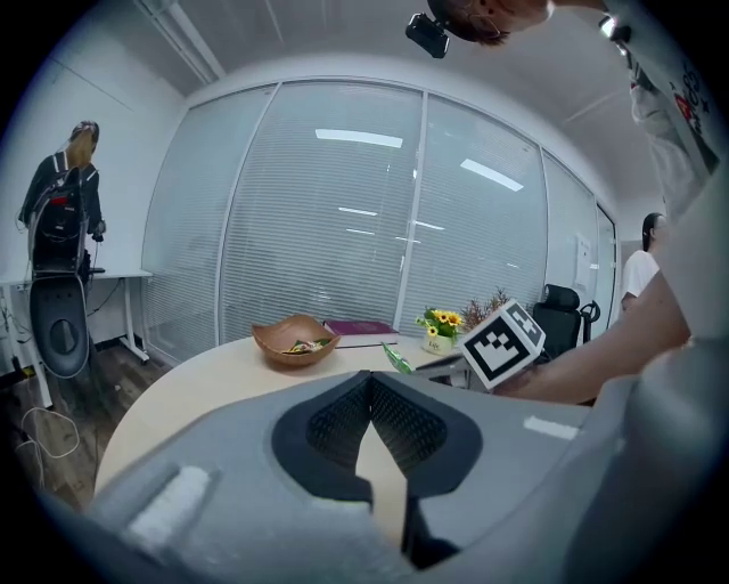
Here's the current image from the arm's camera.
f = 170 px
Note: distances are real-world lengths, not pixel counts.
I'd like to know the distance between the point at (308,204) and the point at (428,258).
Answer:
Around 29 inches.
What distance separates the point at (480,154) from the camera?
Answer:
Around 34 inches.
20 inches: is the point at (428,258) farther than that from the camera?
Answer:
Yes.
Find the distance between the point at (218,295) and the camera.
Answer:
Around 34 inches.
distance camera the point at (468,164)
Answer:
Around 34 inches.
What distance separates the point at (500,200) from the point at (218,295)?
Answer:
Around 75 inches.
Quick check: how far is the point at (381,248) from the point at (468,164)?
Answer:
Around 32 inches.
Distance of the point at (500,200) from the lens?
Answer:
Around 35 inches.
